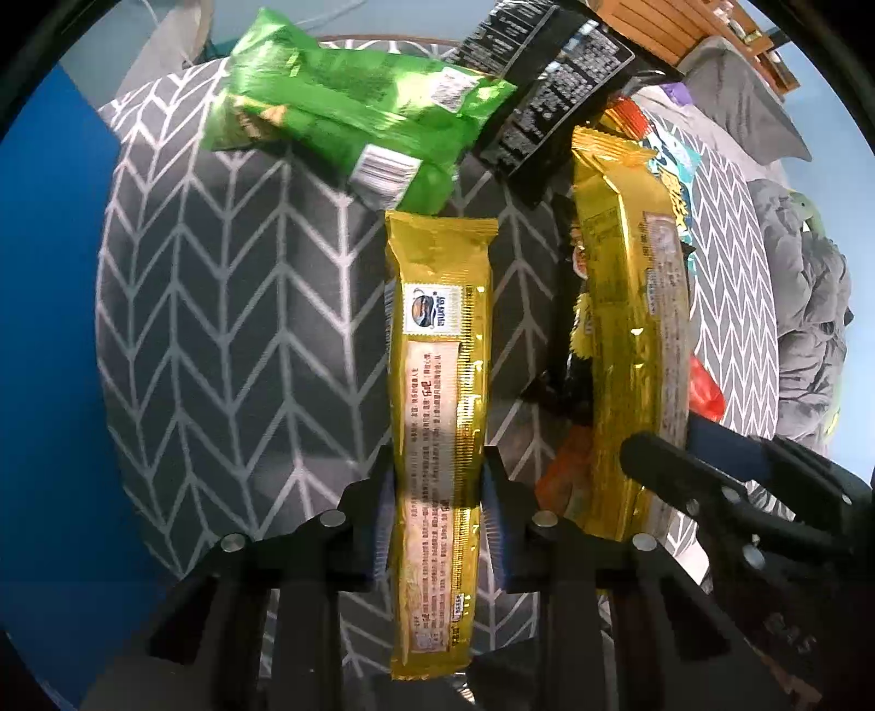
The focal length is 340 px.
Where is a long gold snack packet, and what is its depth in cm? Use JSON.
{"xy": [438, 257], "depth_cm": 10.1}
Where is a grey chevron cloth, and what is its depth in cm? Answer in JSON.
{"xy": [241, 342], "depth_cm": 12.3}
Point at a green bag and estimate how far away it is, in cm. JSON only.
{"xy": [393, 122], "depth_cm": 9.1}
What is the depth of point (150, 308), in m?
0.11
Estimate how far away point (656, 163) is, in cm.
15.6
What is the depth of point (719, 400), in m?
0.14
